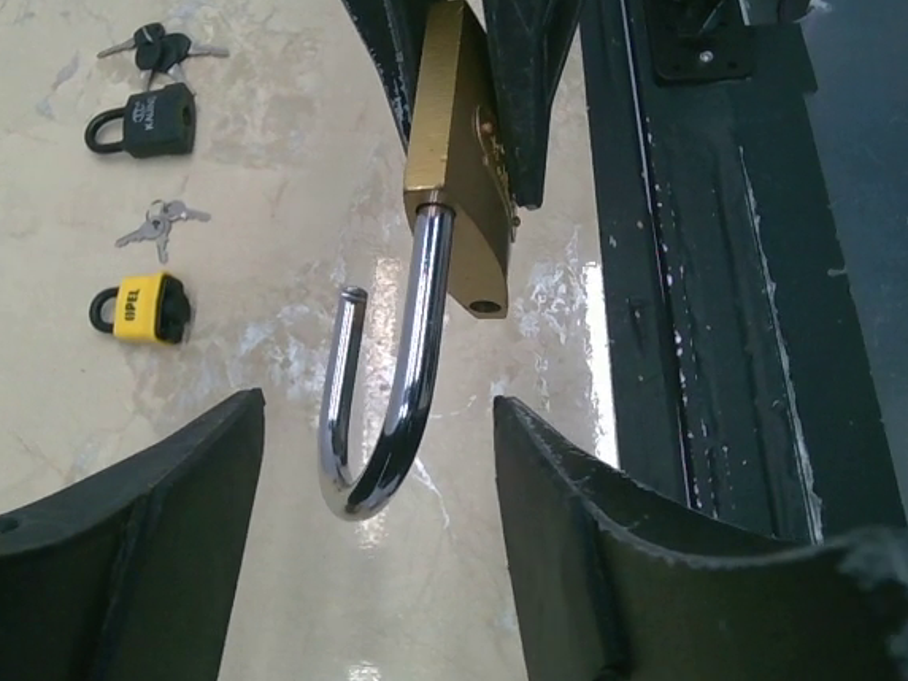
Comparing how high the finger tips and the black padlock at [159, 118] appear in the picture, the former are lower.
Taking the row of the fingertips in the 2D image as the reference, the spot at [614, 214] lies above it.
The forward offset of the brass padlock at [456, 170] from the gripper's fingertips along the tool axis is 2.3cm.
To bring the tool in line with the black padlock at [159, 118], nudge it left.
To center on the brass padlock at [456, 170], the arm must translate right.
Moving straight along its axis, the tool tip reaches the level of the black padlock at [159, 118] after 34.5cm.
